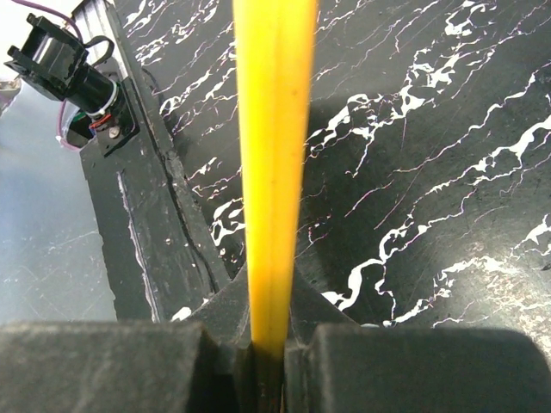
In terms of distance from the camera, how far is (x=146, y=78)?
1.847 ft

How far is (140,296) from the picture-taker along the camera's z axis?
0.422 meters

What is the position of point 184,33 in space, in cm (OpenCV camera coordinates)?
(-13.6, -25.9, 55.8)

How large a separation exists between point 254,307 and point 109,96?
56.5 cm

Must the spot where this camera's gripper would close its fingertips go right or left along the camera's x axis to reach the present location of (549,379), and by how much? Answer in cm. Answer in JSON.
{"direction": "right", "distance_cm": 3.2}

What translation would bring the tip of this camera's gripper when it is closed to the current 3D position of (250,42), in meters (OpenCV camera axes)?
(0.005, -0.039, -0.104)

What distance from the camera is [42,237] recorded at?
1.812ft

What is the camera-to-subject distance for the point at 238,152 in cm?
42.7

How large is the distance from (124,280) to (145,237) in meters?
0.055

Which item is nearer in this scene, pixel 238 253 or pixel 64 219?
pixel 238 253

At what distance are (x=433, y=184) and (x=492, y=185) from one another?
43mm

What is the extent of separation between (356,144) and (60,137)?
50.0cm

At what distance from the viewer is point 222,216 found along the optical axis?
406 millimetres

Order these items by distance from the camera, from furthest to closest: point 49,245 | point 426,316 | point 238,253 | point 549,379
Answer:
point 49,245 > point 238,253 > point 426,316 > point 549,379

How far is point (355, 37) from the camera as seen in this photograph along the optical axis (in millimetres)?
404

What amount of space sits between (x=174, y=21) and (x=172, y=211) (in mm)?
328

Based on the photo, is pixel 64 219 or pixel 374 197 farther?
pixel 64 219

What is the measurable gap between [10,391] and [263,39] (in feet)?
0.142

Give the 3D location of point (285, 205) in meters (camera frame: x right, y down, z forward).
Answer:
(0.002, 0.000, 0.060)

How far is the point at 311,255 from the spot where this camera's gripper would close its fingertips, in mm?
200

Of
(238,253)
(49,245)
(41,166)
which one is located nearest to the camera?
(238,253)

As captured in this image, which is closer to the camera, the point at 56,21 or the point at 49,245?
the point at 49,245

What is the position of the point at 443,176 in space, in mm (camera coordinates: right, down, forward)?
(141, -25, 311)

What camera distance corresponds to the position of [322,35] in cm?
42.9

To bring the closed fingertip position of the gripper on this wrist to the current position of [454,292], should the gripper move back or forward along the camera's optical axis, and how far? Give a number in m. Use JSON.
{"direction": "forward", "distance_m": 0.130}

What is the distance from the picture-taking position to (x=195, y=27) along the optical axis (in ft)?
1.804

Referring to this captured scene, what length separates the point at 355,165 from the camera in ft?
1.159
